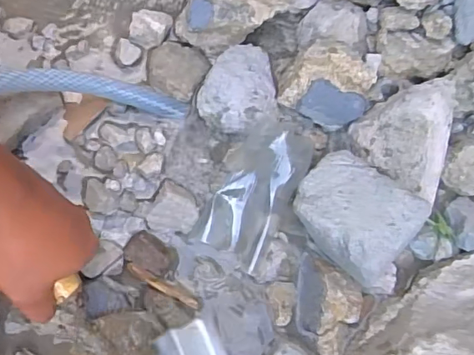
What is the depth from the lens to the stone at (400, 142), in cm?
45.8
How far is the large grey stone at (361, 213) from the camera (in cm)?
42.8
